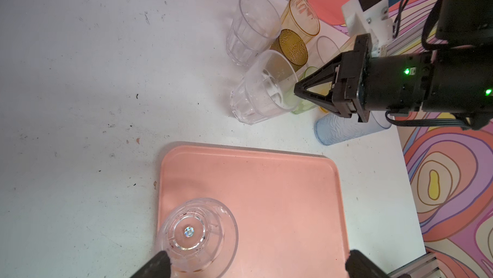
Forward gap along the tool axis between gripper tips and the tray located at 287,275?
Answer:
Around 145 millimetres forward.
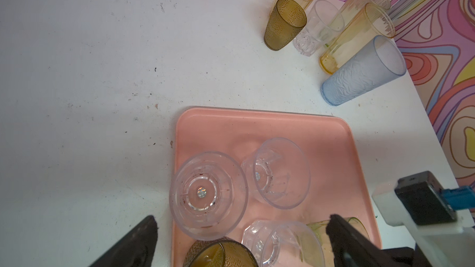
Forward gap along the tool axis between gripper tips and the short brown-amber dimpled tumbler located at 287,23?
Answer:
Around 327 millimetres forward.
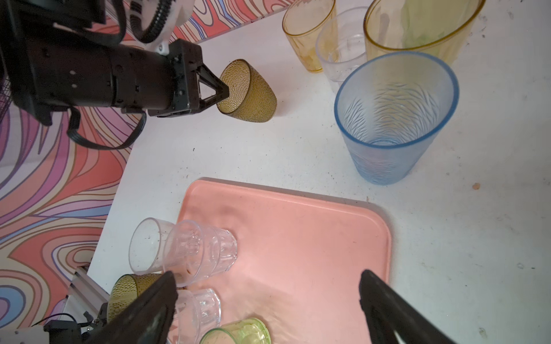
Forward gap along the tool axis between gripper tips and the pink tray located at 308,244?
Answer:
Around 143 millimetres forward.
